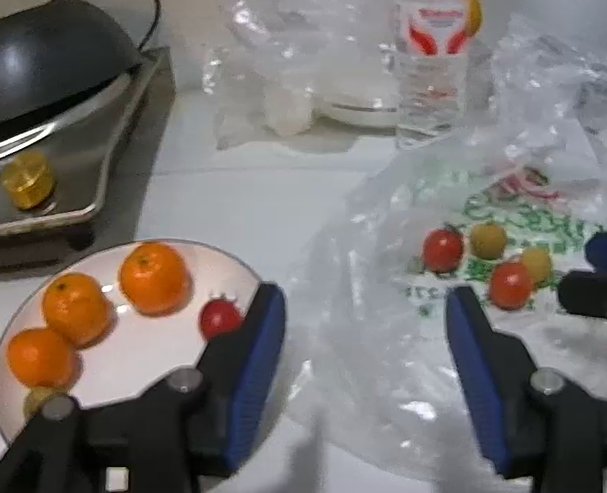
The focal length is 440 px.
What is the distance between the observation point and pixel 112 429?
0.250 ft

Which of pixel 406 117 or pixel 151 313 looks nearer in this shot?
pixel 151 313

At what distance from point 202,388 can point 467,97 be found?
1.184 ft

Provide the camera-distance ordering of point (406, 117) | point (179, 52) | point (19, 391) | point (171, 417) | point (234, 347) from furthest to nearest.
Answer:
1. point (179, 52)
2. point (406, 117)
3. point (19, 391)
4. point (234, 347)
5. point (171, 417)

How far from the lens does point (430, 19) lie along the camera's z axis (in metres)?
0.31

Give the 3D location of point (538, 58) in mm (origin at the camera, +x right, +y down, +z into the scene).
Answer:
(190, -150, 299)

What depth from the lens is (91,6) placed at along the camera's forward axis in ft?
1.43

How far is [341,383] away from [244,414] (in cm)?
14.8

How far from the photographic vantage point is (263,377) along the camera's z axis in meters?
0.10

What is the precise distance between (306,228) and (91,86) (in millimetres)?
275

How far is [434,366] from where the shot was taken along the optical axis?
0.743 ft

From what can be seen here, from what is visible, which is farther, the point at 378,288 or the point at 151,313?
the point at 151,313

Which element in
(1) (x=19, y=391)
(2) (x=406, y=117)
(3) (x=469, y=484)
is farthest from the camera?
(2) (x=406, y=117)

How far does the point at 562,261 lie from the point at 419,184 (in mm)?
119

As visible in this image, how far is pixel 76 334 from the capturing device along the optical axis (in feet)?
0.77

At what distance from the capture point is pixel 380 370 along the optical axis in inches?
8.84

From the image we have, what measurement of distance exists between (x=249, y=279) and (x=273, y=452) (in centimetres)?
10.0

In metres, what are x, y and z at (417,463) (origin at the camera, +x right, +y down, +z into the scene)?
(0.049, 0.104, 0.186)

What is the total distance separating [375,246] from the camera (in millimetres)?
222

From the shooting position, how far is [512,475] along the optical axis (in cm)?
6.6

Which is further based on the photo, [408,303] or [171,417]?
[408,303]

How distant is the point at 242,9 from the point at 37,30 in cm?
22.8

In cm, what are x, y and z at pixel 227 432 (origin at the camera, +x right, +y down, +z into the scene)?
(-1.4, 3.4, 7.5)
